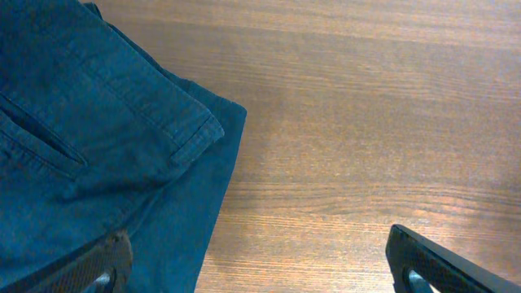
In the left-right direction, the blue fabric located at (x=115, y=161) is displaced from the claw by four inches left.
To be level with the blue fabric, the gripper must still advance four inches.
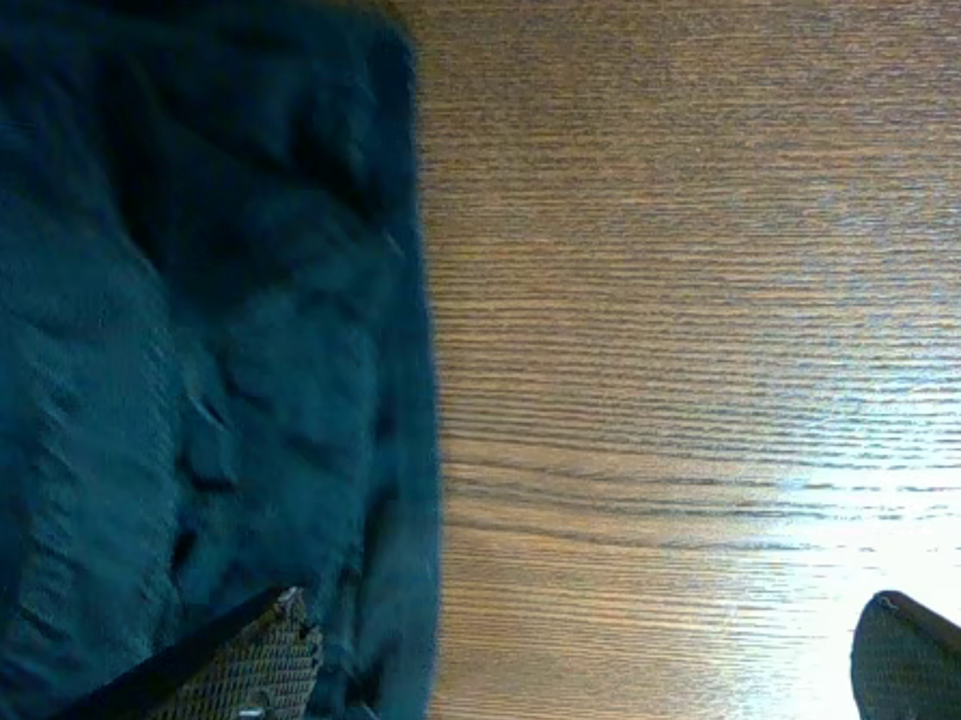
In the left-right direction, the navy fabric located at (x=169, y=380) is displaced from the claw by four inches left.
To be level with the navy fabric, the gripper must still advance four inches.
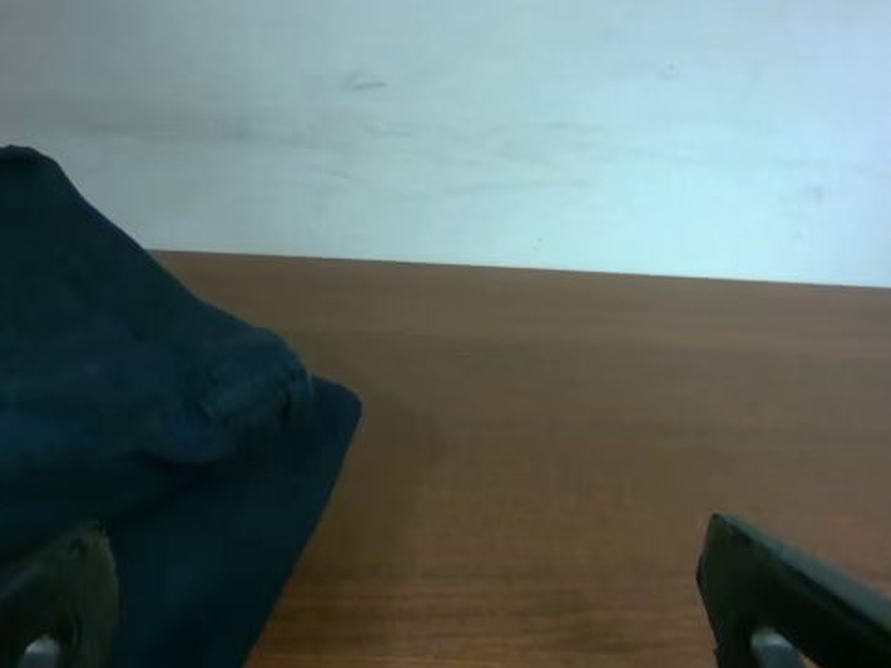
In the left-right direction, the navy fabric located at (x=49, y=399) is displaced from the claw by four inches left.
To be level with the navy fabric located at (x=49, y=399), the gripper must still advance three inches.
